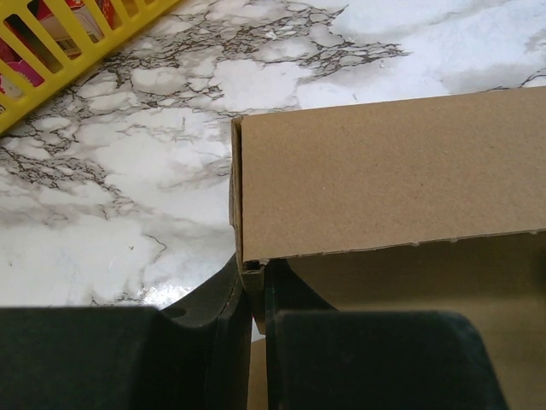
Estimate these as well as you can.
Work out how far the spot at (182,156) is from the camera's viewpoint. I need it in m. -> Maybe 0.20 m.
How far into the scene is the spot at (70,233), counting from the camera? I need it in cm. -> Around 19 cm.
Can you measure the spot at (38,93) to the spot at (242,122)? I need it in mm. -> roughly 183 mm
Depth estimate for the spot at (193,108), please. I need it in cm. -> It's about 22 cm away.
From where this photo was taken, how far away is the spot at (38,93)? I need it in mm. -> That's 210 mm.
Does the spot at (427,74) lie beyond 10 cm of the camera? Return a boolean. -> true
